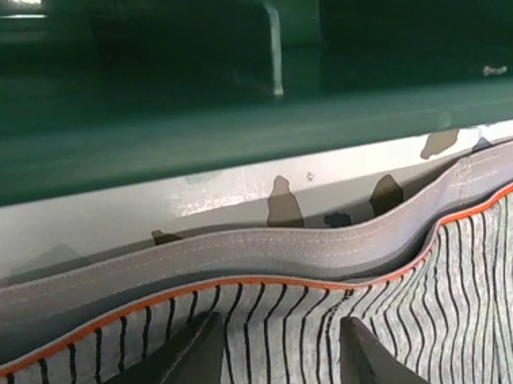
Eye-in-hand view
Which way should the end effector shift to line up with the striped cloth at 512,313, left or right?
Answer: right
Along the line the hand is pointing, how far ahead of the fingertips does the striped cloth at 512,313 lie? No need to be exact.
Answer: roughly 5 cm
